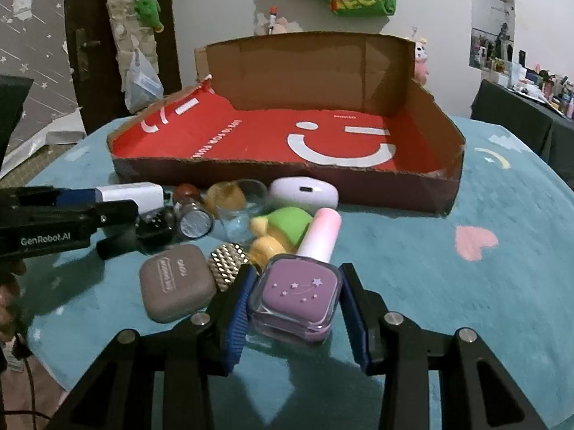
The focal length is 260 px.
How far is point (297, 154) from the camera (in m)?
0.28
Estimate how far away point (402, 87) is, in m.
0.35
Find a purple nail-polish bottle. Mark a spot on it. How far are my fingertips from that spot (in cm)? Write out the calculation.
Where the fingertips would meet: pixel (297, 276), depth ~ 12.9 cm
Purple nail-polish bottle: pixel (297, 294), depth ~ 9.7 cm
Ahead = object depth - fingertip depth = 9.7 - 12.9 = -3.2 cm
Right of the fingertips ~ 0.0 cm
Down from the fingertips ~ -0.2 cm
Distance = sqrt(ahead**2 + right**2 + down**2) = sqrt((-3.2)**2 + 0.0**2 + (-0.2)**2) = 3.2 cm
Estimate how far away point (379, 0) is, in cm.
83.5
